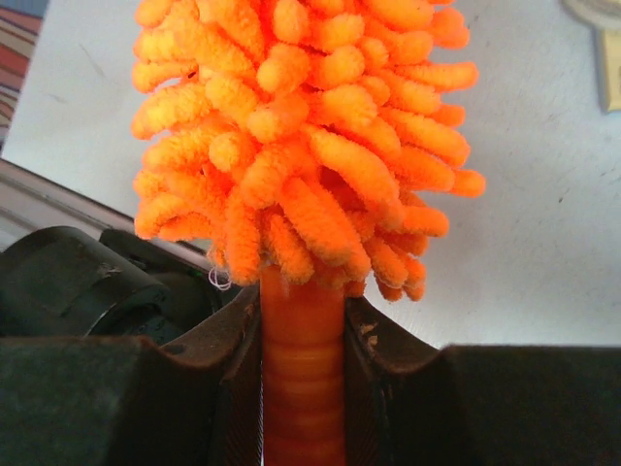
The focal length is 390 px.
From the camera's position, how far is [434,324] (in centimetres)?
26.1

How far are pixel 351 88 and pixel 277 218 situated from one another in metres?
0.033

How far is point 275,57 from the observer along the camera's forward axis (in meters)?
0.081

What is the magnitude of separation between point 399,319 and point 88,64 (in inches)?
13.86

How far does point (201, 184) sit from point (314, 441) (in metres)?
0.071

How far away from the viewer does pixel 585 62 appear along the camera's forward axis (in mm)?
241

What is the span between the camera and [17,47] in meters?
0.413

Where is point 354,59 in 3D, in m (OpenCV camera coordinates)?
(0.010, -0.038, 0.082)

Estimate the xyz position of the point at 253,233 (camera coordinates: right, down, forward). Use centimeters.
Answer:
(-1.2, -0.1, 8.6)

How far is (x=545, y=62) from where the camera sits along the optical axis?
0.812ft

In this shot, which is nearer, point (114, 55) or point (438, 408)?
point (438, 408)

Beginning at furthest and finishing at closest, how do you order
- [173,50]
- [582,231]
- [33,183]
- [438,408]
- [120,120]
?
[33,183]
[120,120]
[582,231]
[173,50]
[438,408]

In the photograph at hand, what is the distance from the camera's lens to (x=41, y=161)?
1.185 feet

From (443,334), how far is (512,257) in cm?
6.8

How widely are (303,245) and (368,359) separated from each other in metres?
0.028

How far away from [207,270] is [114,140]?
0.489 feet

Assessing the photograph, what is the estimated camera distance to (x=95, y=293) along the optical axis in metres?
0.175

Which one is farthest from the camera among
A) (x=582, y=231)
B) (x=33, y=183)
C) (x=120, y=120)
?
(x=33, y=183)

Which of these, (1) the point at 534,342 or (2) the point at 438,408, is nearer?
(2) the point at 438,408

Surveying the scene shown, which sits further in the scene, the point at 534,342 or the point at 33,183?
the point at 33,183

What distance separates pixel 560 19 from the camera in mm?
246

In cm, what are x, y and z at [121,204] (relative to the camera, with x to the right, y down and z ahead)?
(-16.4, -2.9, 33.4)

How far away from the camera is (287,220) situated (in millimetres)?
88
